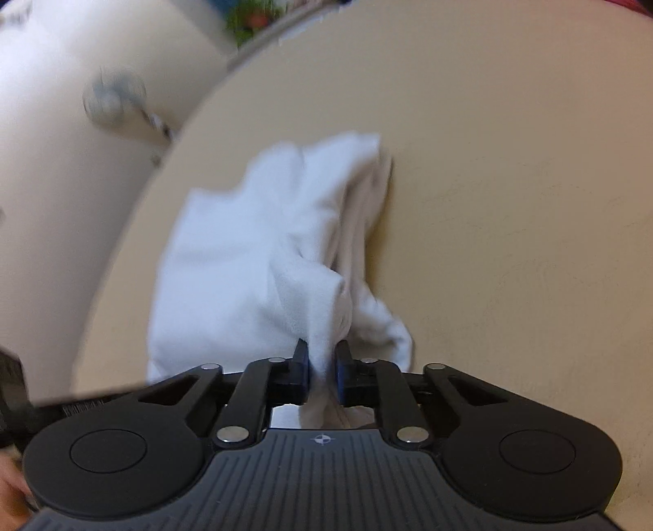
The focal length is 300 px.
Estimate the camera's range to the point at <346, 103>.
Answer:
about 37.0 centimeters
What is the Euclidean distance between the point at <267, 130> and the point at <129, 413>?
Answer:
about 50.5 centimeters
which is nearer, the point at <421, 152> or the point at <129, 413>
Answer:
the point at <129, 413>
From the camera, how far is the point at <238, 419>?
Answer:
about 6.4 centimeters
